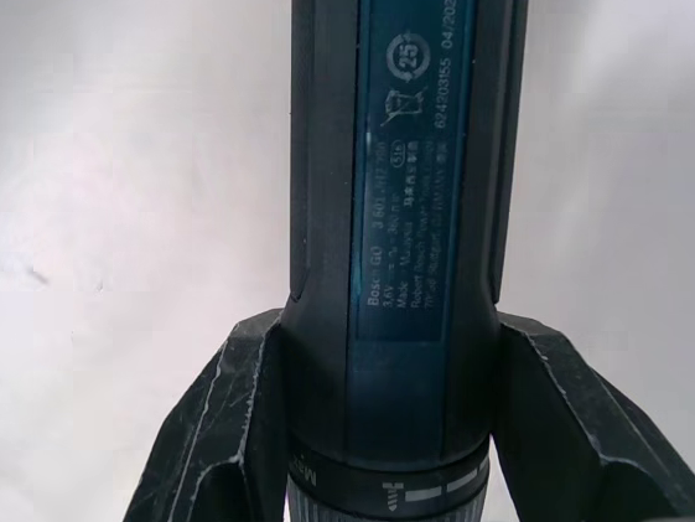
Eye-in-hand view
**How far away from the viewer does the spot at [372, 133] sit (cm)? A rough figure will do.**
The z-distance from the camera to the spot at [372, 133] is 6cm.

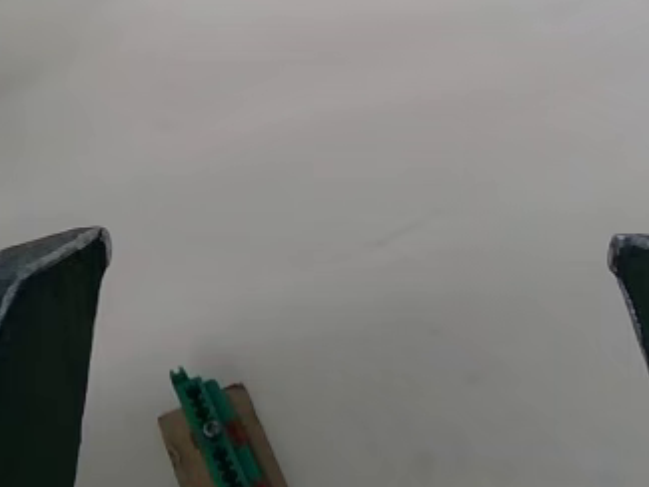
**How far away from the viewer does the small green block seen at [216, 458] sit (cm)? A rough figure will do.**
The z-distance from the camera to the small green block seen at [216, 458] is 22cm.

